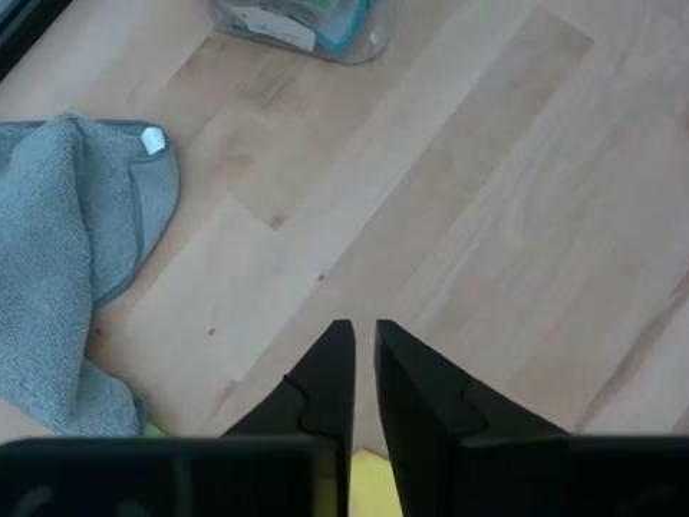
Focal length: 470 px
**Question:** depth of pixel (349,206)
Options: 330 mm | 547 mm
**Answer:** 330 mm

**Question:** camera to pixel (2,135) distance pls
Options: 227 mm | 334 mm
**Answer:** 334 mm

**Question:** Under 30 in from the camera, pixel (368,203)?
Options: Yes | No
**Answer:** Yes

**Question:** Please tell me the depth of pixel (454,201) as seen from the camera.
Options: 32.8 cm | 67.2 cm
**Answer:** 32.8 cm

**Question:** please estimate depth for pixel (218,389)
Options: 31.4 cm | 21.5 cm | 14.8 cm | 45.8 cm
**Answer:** 31.4 cm

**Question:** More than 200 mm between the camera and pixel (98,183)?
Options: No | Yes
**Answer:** Yes

